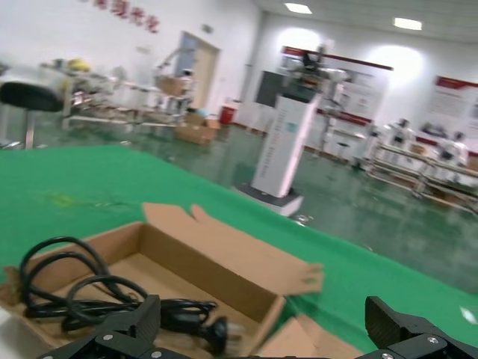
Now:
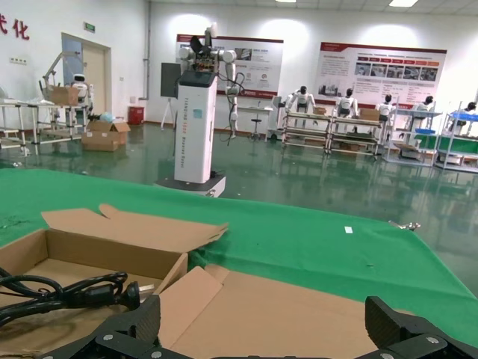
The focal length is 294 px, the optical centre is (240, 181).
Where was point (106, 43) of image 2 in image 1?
[218, 45]
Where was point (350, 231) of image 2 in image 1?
[470, 317]
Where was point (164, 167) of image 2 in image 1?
[241, 170]
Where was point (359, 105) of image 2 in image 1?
[470, 153]
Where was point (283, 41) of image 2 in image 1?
[393, 69]
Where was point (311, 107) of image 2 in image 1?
[408, 143]
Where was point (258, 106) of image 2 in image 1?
[349, 131]
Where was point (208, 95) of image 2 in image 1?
[306, 111]
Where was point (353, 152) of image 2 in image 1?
[448, 203]
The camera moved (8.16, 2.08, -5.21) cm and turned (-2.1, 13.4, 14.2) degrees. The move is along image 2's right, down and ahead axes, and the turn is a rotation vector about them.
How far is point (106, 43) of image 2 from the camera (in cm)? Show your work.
In image 1: (218, 45)
Lens distortion: small
With the camera's turn undone = (218, 45) rotated by (2.1, -13.4, -14.2) degrees = (108, 42)
Disparity in x = 108 − 106 = 2 px, too small to triangulate
Estimated depth ≈ 591.0 cm
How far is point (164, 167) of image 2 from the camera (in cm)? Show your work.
In image 1: (241, 170)
Lens distortion: small
With the camera's turn undone = (241, 170) rotated by (2.1, -13.4, -14.2) degrees = (167, 168)
Disparity in x = 167 − 164 = 3 px, too small to triangulate
Estimated depth ≈ 411.4 cm
